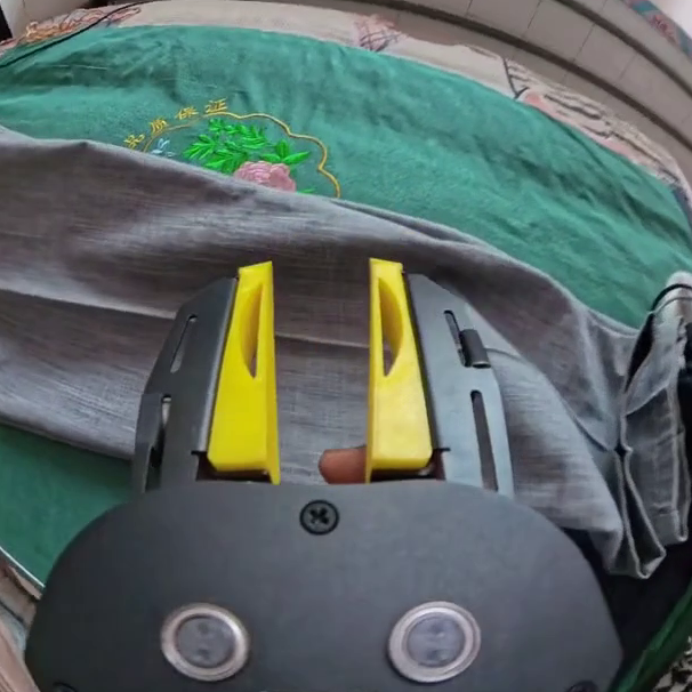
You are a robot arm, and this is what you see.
Input: What's the distance from my viewpoint to the surface at column 423, row 106?
Output: I'd estimate 505 millimetres.
Input: Is the distance from the camera to the surface at column 319, row 26 smaller than the distance from the camera to the surface at column 431, row 131?
Output: No.
Input: Tell me the distance between the surface at column 162, row 41 and the surface at column 431, row 131.
Output: I'd say 704 millimetres.
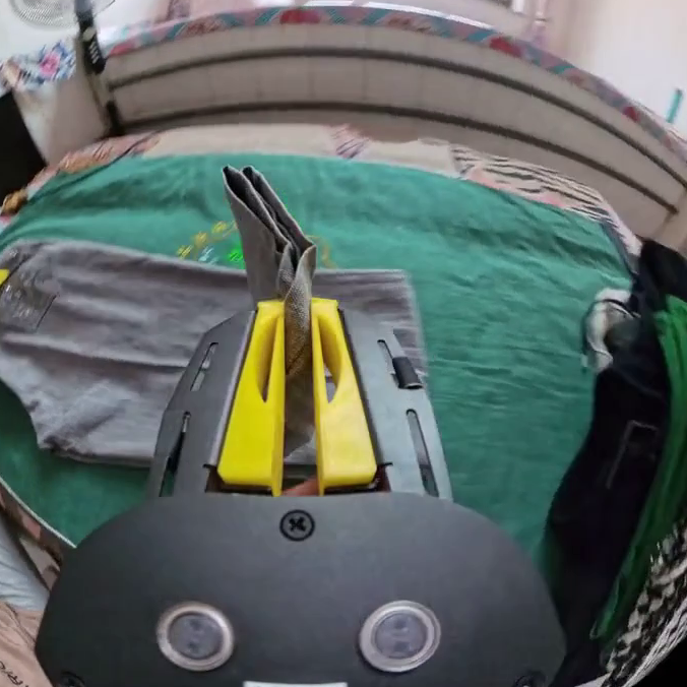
Input: What's the distance from my viewpoint to the surface at column 410, row 247?
Output: I'd estimate 651 millimetres.
Input: Is the distance from the camera to the surface at column 415, row 314 smaller than the distance from the camera to the surface at column 109, row 418?
Output: No.
Input: Tell me the distance between the surface at column 529, row 346 and the surface at column 109, row 418.
Output: I'd say 853 millimetres.
